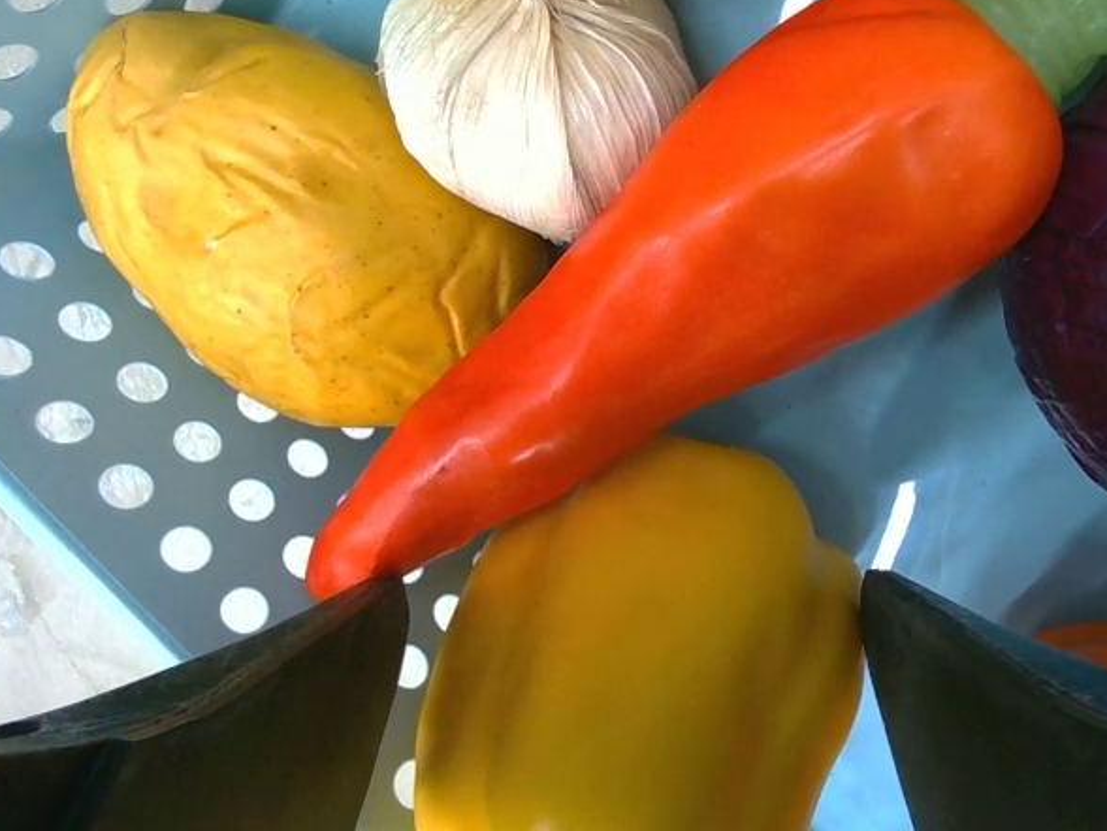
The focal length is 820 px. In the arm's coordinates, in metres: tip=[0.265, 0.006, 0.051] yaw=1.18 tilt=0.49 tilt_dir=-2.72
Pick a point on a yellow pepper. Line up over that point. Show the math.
Yellow pepper: at (644, 690)
Where the gripper would land: (626, 590)
Gap right in the picture ≈ 0.014 m
Gap up in the picture ≈ 0.007 m, ignoring height (the point only appears below the landing spot because of the viewpoint)
Picture right, in the arm's axes = (cos(yaw), sin(yaw)) = (cos(1.18), sin(1.18)) = (0.381, 0.925)
Picture up, in the arm's axes = (-sin(yaw), cos(yaw)) = (-0.925, 0.381)
Move = gap right × picture right + gap up × picture up = 0.014 × (0.381, 0.925) + 0.007 × (-0.925, 0.381) = (-0.001, 0.016) m
New position = tip + move = (0.265, 0.006) + (-0.001, 0.016) = (0.264, 0.022) m
Length of the move = √((-0.001)² + 0.016²) = 0.016 m
Lined up before moving (within 0.02 m)? 0.016 < 0.02, so yes
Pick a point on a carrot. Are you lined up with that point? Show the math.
Carrot: at (844, 179)
Where the gripper would land: (626, 590)
Gap right in the picture ≈ 0.032 m
Gap up in the picture ≈ 0.075 m
Picture right, in the arm's axes = (cos(yaw), sin(yaw)) = (cos(1.18), sin(1.18)) = (0.381, 0.925)
Picture up, in the arm's axes = (-sin(yaw), cos(yaw)) = (-0.925, 0.381)
Move = gap right × picture right + gap up × picture up = 0.032 × (0.381, 0.925) + 0.075 × (-0.925, 0.381) = (-0.057, 0.058) m
New position = tip + move = (0.265, 0.006) + (-0.057, 0.058) = (0.208, 0.064) m
Length of the move = √((-0.057)² + 0.058²) = 0.081 m
Lined up (within 0.02 m)? 0.081 ≥ 0.02, so no
